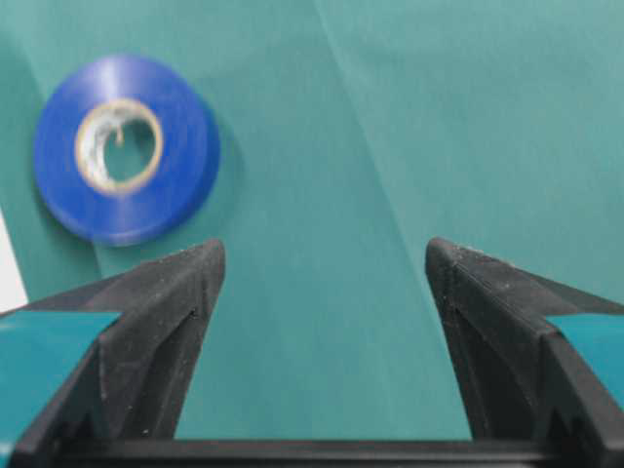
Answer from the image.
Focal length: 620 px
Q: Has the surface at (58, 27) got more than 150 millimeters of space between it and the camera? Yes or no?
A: Yes
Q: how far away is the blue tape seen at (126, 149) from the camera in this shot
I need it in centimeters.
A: ~27.1 centimeters
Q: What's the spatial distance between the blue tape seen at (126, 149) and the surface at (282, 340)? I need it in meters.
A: ~0.107 meters
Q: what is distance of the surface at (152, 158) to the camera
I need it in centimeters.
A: ~26.9 centimeters
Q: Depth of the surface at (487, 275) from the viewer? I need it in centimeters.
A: ~12.6 centimeters
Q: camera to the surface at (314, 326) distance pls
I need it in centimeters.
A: ~25.2 centimeters
